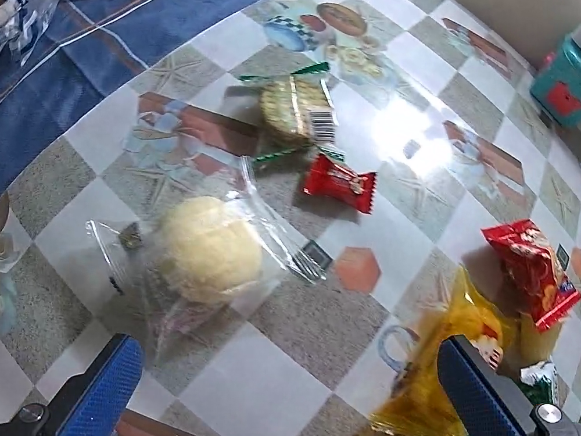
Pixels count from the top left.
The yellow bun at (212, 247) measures 48 mm across.
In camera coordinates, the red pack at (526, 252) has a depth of 206 mm.
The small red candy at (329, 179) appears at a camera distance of 222 mm.
